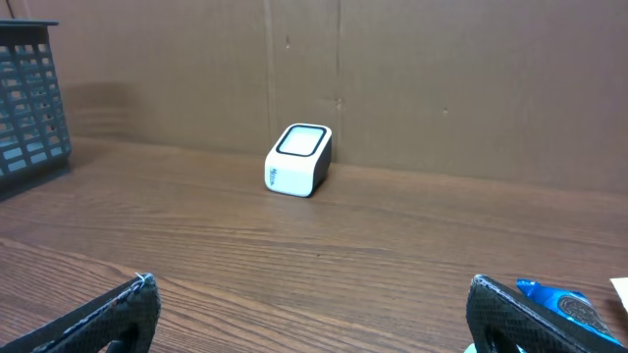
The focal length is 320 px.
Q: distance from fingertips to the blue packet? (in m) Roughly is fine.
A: About 0.29 m
